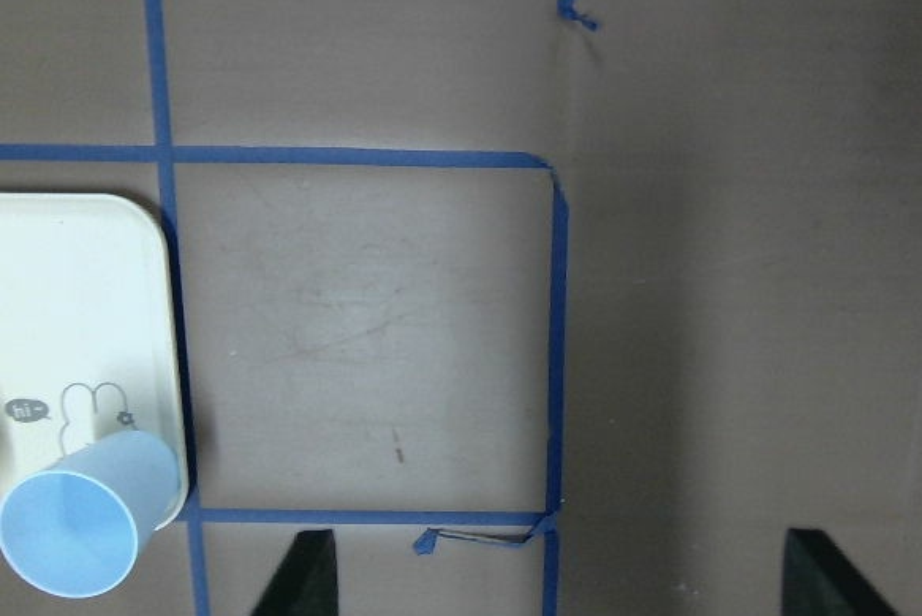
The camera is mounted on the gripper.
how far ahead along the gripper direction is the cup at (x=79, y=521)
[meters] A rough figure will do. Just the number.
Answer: 0.28
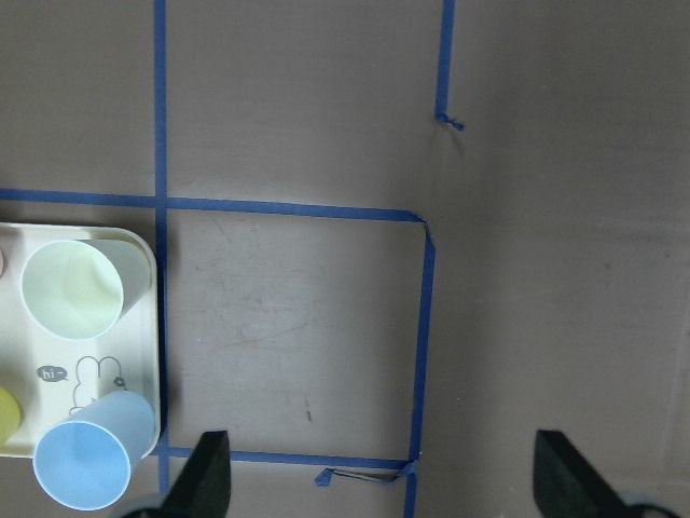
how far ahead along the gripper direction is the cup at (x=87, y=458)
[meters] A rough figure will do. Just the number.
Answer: 0.26
